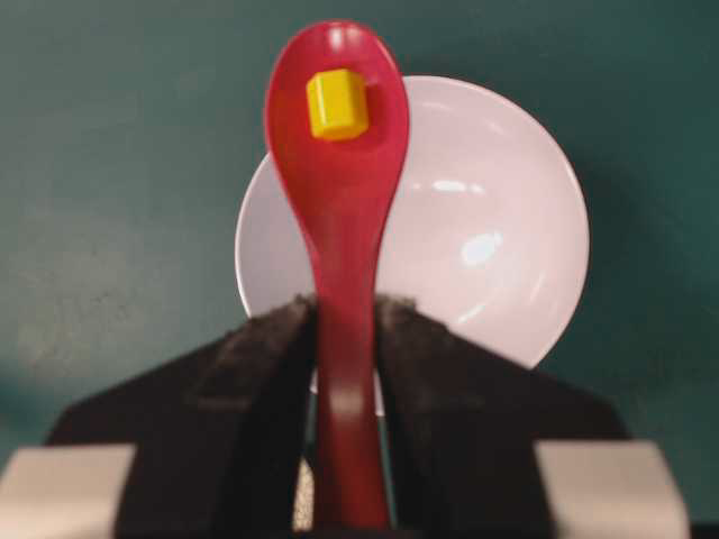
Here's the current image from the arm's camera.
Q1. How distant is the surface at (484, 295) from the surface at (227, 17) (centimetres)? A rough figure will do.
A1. The distance is about 23 centimetres.

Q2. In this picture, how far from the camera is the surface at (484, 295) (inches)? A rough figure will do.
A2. 14 inches from the camera.

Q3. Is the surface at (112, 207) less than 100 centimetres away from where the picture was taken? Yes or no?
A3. Yes

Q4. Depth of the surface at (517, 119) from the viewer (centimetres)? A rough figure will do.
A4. Around 31 centimetres.

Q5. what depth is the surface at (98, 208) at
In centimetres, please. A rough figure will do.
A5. It's 42 centimetres away.

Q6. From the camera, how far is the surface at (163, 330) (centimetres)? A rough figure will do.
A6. The depth is 39 centimetres.

